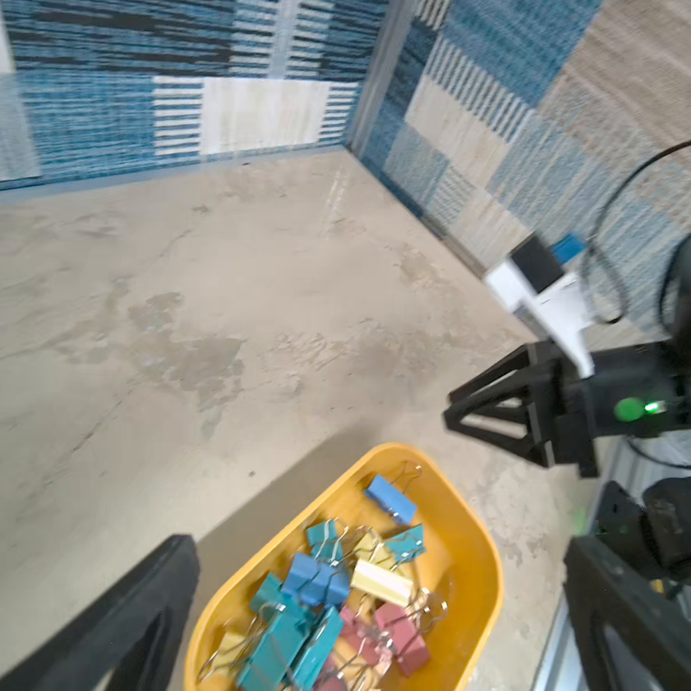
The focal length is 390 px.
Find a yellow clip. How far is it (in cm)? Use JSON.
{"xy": [374, 579], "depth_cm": 31.2}
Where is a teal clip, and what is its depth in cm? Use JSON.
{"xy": [312, 658], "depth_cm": 28.0}
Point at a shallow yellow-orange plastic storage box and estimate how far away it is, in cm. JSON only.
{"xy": [458, 565], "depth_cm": 37.8}
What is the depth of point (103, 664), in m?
0.060
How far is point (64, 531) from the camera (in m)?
0.288
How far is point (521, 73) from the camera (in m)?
0.597
